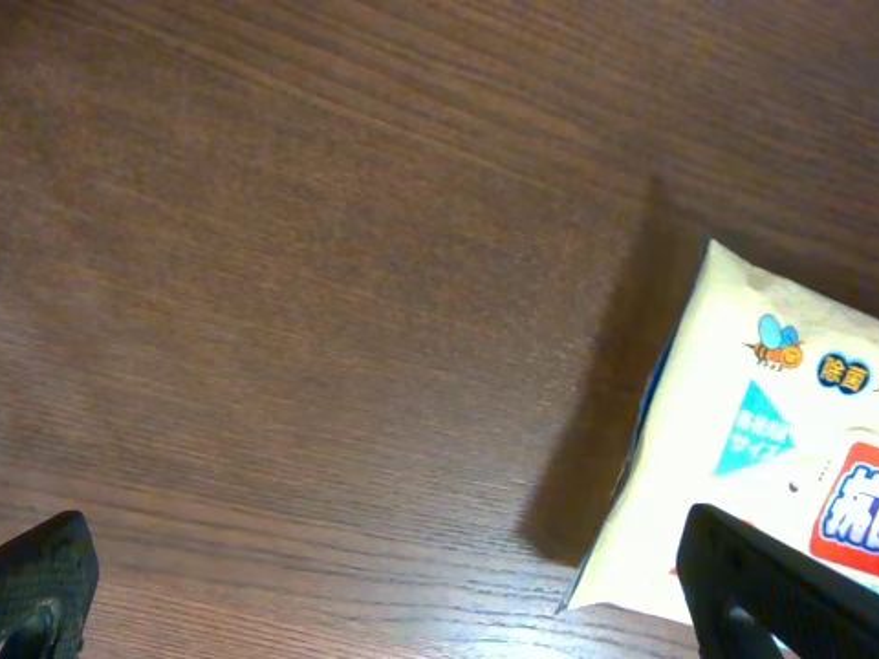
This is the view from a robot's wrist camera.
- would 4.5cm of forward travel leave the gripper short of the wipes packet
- Yes
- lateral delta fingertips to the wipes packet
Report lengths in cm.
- Right 13.8cm
